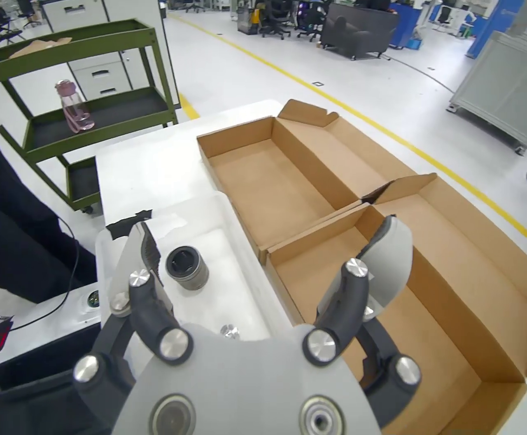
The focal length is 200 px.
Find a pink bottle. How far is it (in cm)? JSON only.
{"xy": [74, 107], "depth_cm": 85.0}
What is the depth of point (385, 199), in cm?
35.0
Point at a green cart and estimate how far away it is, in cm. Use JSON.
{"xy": [82, 52], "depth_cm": 63.3}
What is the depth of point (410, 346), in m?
0.271
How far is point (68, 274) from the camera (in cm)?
64.4
